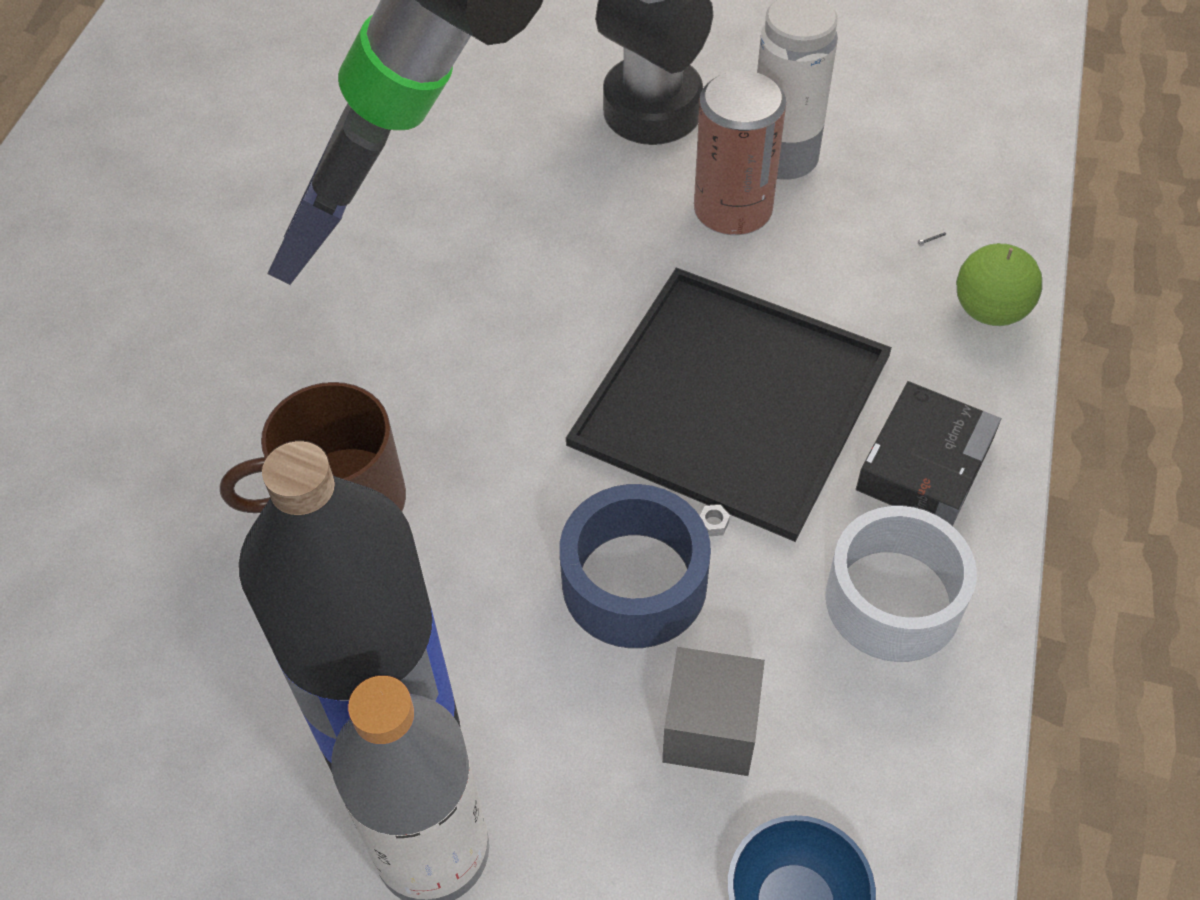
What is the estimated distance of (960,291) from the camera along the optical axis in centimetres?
103.5

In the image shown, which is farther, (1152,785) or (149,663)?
(1152,785)

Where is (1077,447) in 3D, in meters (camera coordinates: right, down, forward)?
(0.614, -0.003, 1.737)

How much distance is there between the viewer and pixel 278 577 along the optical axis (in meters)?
0.643

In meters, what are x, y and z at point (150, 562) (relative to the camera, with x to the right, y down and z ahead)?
(-0.315, 0.079, 0.946)

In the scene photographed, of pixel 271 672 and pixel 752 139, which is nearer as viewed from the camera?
pixel 271 672

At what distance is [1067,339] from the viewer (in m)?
1.838

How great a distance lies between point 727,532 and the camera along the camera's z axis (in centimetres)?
95.3

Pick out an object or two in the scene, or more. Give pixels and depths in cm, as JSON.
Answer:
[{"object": "tray", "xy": [731, 402], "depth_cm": 101.3}]

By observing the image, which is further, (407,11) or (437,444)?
(437,444)

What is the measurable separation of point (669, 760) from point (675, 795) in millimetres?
22

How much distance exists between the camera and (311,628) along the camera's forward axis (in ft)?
2.139

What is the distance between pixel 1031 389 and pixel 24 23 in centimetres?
190.4

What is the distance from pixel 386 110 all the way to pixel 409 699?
0.333 meters

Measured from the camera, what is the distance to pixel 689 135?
1182 mm

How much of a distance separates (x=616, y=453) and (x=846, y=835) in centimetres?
32.0

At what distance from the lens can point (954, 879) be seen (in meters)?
0.813

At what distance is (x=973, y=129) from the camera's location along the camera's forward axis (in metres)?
1.181
